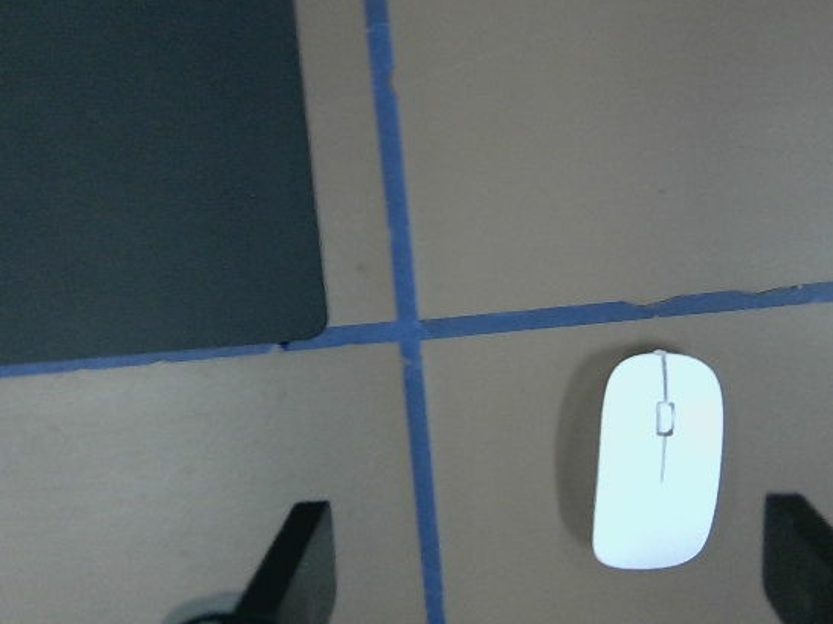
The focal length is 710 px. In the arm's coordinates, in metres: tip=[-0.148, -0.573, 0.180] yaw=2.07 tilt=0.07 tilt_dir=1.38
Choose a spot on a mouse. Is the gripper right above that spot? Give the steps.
Mouse: pixel (659, 456)
Where the gripper would land: (498, 323)
Gap right in the picture ≈ 0.073 m
Gap up in the picture ≈ -0.062 m
Picture right, in the arm's axes = (cos(yaw), sin(yaw)) = (cos(2.07), sin(2.07)) = (-0.479, 0.878)
Picture up, in the arm's axes = (-sin(yaw), cos(yaw)) = (-0.878, -0.479)
Move = gap right × picture right + gap up × picture up = 0.073 × (-0.479, 0.878) + (-0.062) × (-0.878, -0.479) = (0.019, 0.094) m
Target = tip + move = (-0.148, -0.573) + (0.019, 0.094) = (-0.129, -0.479) m
Distance to move = √(0.019² + 0.094²) = 0.096 m
Lined up (within 0.02 m)? 0.096 ≥ 0.02, so no
